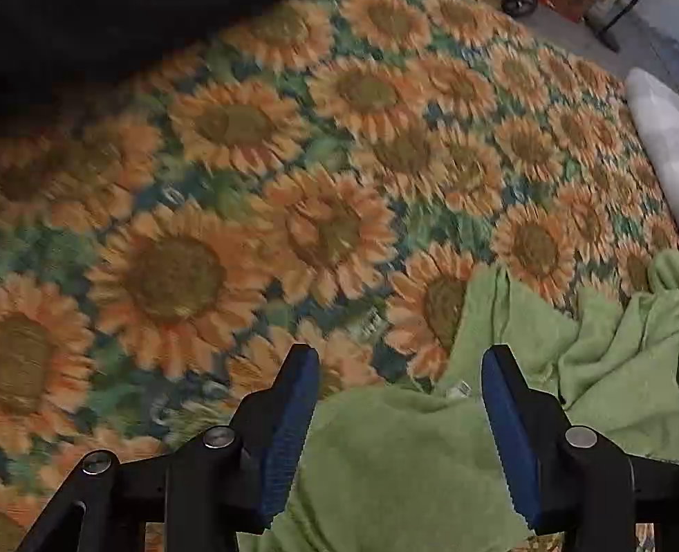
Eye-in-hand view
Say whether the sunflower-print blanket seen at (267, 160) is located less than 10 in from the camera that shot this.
Yes.
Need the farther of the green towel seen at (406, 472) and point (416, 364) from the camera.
Point (416, 364).
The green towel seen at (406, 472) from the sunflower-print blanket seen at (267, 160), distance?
6.7 in.
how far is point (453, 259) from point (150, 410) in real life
7.1 in.
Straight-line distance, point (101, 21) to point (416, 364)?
8.9 in.
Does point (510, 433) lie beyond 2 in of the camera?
Yes.
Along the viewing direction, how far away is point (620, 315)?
10.8 in.
